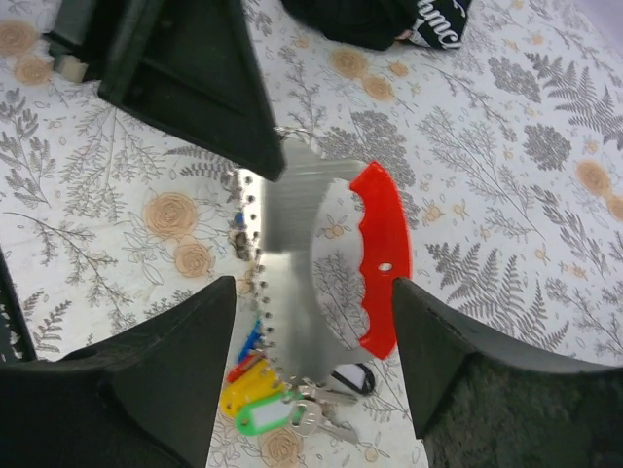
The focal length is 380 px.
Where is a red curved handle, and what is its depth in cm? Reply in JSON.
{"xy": [384, 229], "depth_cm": 20.1}
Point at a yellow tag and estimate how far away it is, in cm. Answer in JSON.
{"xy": [260, 382], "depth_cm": 25.2}
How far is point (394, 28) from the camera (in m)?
0.37
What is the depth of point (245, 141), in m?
0.18
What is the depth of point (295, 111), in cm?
35.5
